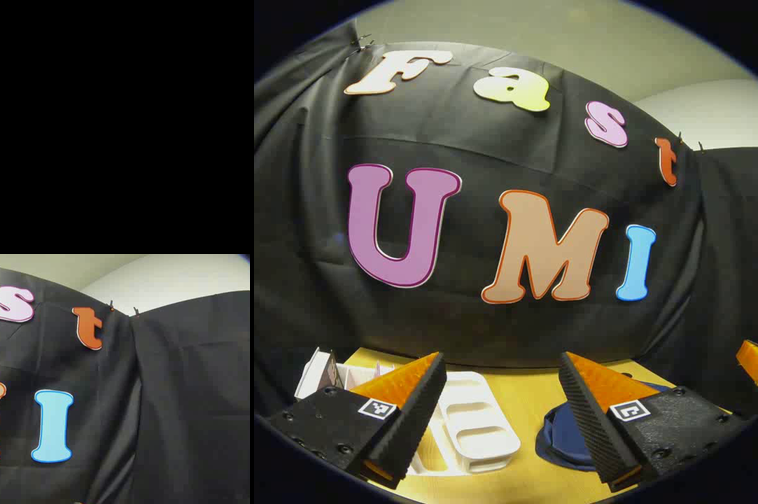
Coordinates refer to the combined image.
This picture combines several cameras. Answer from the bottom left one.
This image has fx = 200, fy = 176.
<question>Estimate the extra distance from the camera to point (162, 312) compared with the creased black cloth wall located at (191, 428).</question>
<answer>Depth difference is 0.349 m.</answer>
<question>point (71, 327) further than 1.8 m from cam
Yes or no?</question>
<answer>No</answer>
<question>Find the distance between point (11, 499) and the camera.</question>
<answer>It's roughly 0.491 m from the lens.</answer>
